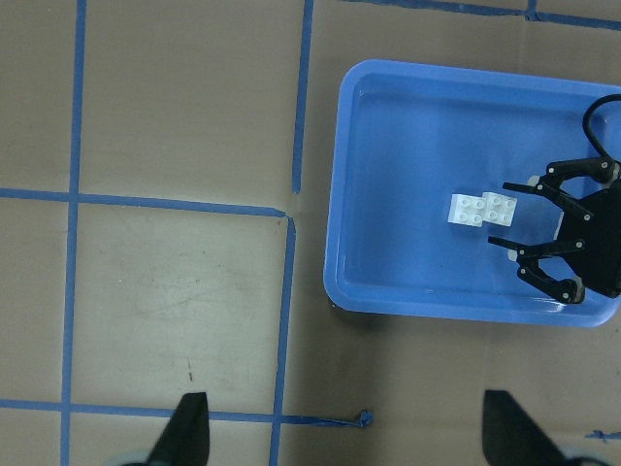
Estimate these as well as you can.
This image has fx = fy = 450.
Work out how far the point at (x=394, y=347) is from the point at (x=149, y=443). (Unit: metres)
0.31 m
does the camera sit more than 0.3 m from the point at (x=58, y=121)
Yes
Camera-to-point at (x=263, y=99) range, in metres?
0.49 m
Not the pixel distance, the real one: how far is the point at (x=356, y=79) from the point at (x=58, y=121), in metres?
0.32 m
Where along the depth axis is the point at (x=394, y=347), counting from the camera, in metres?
0.52 m
